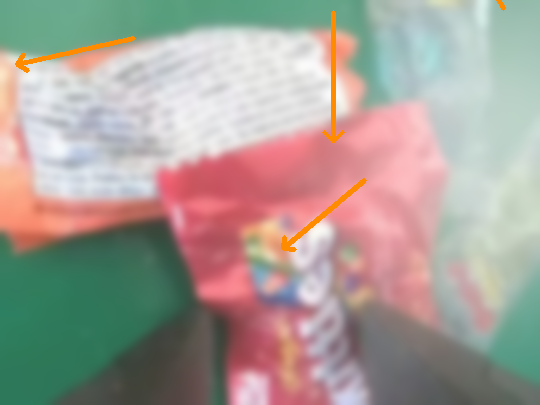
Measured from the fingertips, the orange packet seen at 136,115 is 6 centimeters away.
